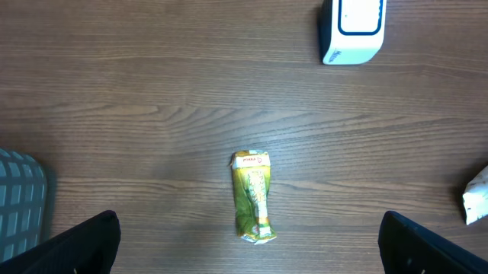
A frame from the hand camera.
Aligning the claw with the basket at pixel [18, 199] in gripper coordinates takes 28.3 cm left and 13.1 cm down.
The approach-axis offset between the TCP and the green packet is 21.4 cm.
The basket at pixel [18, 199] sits 35.5 cm from the gripper's fingertips.
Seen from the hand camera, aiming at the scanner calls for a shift up.
